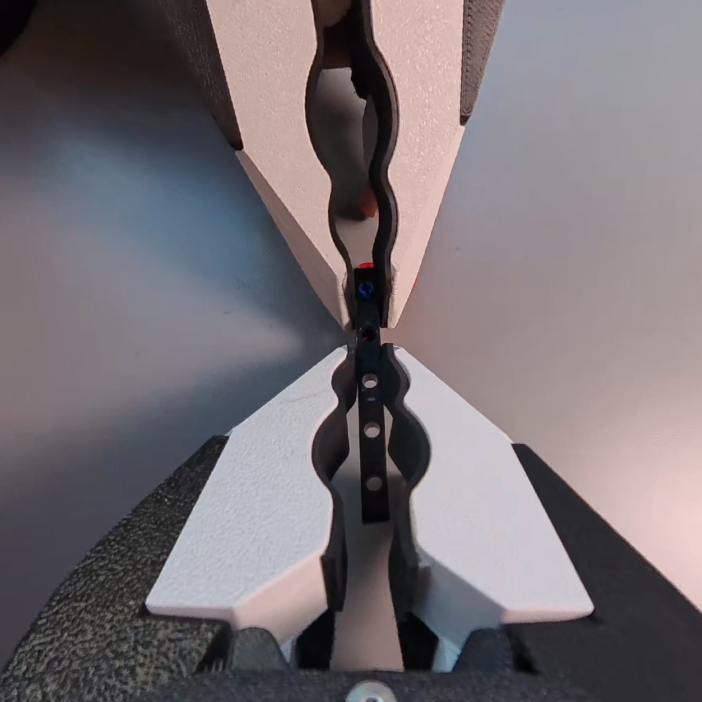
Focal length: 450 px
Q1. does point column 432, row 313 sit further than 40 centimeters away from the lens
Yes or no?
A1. No.

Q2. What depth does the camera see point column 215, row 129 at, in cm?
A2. Approximately 20.7 centimeters.

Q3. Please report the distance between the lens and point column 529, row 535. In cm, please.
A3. Approximately 7.0 centimeters.

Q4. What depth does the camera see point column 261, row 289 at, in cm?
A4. Approximately 18.1 centimeters.

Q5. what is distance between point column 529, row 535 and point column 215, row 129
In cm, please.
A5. Approximately 20.4 centimeters.

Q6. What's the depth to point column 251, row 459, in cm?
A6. Approximately 8.9 centimeters.

